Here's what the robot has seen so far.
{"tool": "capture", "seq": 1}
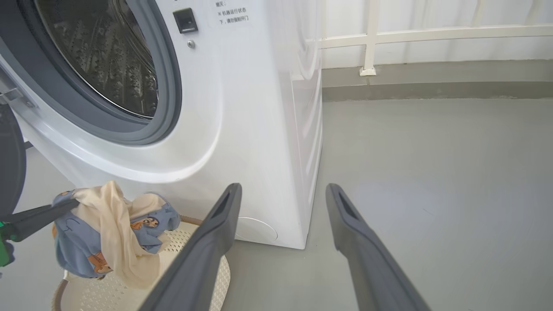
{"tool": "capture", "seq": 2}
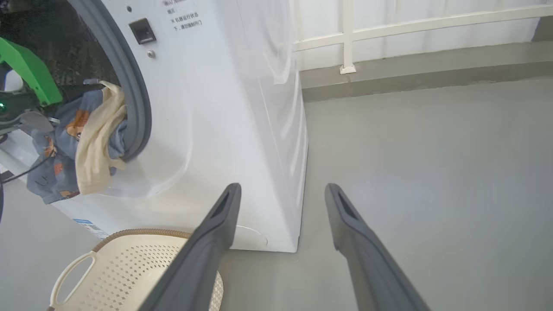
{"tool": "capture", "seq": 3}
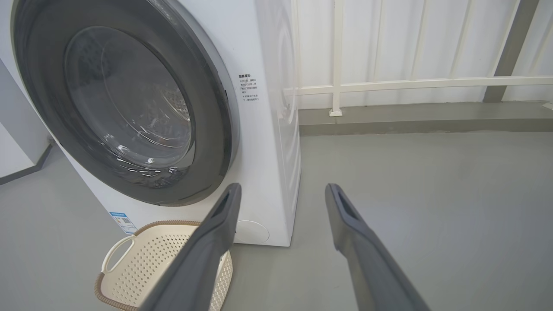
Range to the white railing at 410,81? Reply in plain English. The distance between the lens and the white railing at 410,81 is 1.040 meters.
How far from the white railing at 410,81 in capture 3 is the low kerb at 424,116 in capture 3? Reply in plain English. Between the low kerb at 424,116 in capture 3 and the white railing at 410,81 in capture 3, the distance is 0.199 meters.
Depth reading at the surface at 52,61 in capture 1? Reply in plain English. The camera is separated from the surface at 52,61 in capture 1 by 0.345 meters.
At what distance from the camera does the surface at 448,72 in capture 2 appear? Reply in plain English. The scene depth at the surface at 448,72 in capture 2 is 0.847 meters.
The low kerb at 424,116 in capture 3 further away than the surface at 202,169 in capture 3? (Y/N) Y
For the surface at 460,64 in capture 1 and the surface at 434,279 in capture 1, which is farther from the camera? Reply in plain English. In terms of distance to the camera, between the surface at 460,64 in capture 1 and the surface at 434,279 in capture 1 the larger belongs to the surface at 460,64 in capture 1.
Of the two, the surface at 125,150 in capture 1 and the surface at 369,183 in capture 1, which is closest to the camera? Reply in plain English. Looking at the surface at 125,150 in capture 1 and the surface at 369,183 in capture 1, the camera sits closer to the surface at 125,150 in capture 1.
